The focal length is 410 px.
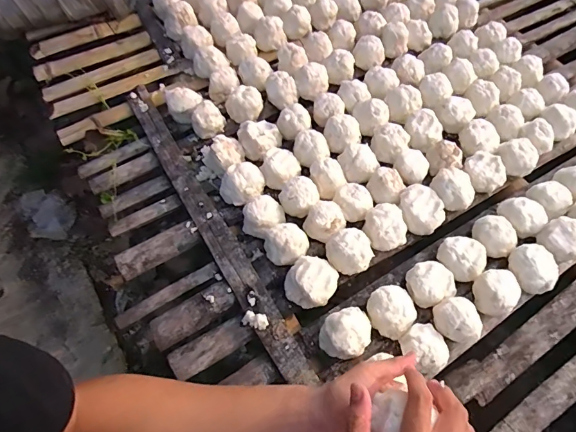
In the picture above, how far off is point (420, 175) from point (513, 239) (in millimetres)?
192

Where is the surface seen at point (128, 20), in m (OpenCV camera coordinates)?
(-0.369, -0.454, 0.988)

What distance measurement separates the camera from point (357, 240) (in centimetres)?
65.8

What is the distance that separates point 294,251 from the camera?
0.665 meters

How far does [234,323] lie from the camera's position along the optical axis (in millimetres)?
652

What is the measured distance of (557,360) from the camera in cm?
60.3

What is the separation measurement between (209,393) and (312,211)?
0.359m

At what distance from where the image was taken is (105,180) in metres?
0.800

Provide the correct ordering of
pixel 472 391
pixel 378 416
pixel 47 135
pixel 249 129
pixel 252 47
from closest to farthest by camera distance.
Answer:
pixel 378 416, pixel 472 391, pixel 249 129, pixel 252 47, pixel 47 135

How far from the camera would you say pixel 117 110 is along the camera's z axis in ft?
2.895

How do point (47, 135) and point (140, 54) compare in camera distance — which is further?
point (47, 135)

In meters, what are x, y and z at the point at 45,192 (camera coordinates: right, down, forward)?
(-0.914, -0.089, 1.637)

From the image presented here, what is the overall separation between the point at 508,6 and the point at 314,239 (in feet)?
2.837

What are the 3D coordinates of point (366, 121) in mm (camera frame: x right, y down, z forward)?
(156, -186, 803)

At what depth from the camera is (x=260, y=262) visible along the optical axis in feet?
2.314

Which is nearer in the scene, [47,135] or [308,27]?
[308,27]

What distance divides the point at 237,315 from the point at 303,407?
28.3cm

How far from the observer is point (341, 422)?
38.0 centimetres

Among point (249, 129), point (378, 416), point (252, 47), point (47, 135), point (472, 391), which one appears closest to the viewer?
point (378, 416)

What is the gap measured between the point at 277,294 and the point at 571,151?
661 millimetres

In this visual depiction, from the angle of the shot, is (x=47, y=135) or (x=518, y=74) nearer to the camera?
(x=518, y=74)

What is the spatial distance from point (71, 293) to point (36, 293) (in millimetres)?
110

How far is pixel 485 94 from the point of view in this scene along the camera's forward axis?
813mm
